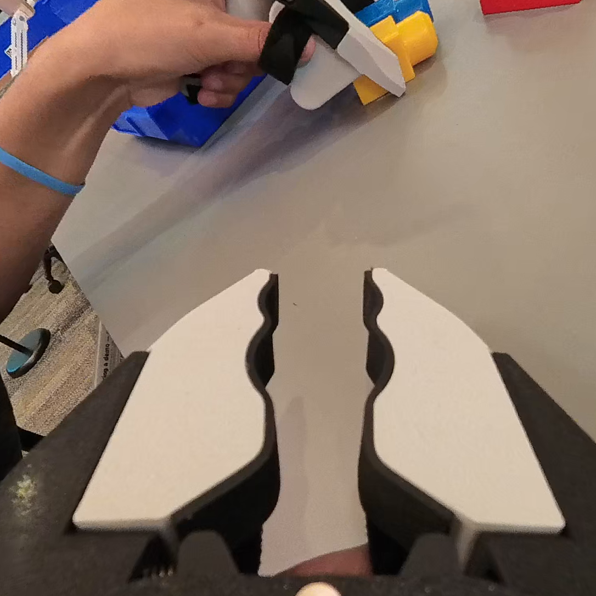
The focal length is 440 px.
Q1. For this image, determine the depth of the spot at (226, 560). Give it in cm.
A1. 5.7 centimeters.

Q2. Tell me the distance between the camera and the spot at (161, 388). Give it in cm.
A2. 8.5 centimeters.

Q3. From where the camera stands, is the spot at (493, 532) or the spot at (325, 568) closer?
A3. The spot at (493, 532).

